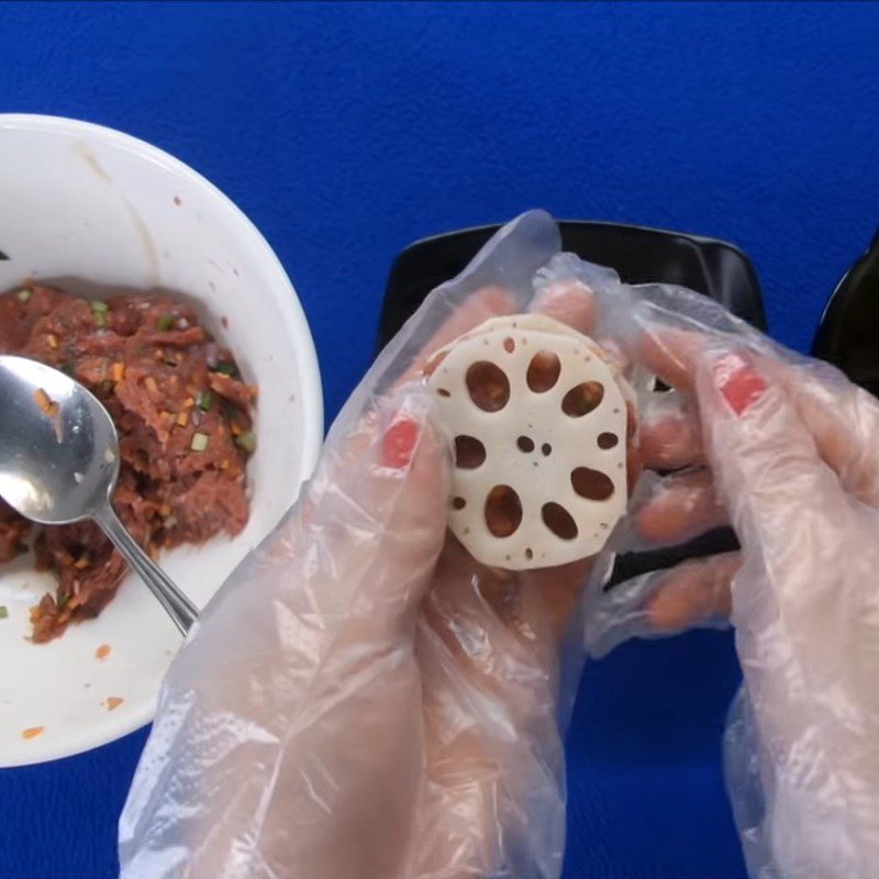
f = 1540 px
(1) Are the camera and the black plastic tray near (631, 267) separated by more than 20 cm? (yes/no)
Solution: yes
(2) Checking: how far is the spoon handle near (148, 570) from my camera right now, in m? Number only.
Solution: 0.463
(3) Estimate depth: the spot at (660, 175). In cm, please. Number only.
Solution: 54.4
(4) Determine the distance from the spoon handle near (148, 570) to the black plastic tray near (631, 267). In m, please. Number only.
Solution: 0.182
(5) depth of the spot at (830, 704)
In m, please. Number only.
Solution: 0.395
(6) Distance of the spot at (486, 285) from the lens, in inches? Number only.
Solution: 18.3
